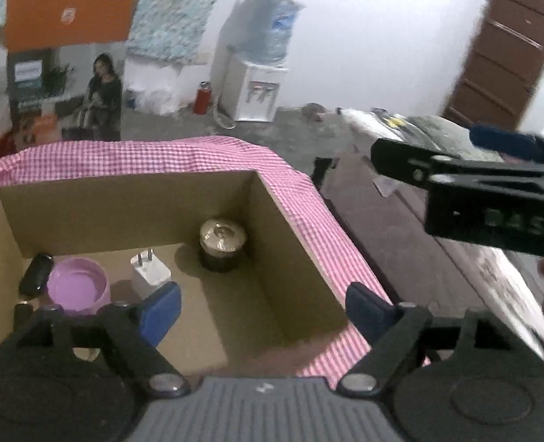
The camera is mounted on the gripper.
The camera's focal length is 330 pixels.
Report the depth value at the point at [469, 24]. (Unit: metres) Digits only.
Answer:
2.15
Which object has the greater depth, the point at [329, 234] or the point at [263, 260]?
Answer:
point at [329, 234]
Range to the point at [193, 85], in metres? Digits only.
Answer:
1.78
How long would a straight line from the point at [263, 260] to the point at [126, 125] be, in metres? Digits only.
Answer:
1.41
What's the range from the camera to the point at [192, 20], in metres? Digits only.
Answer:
1.50
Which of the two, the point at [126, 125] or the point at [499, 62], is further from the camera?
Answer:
point at [499, 62]
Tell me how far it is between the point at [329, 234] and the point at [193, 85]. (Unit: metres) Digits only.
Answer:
1.61
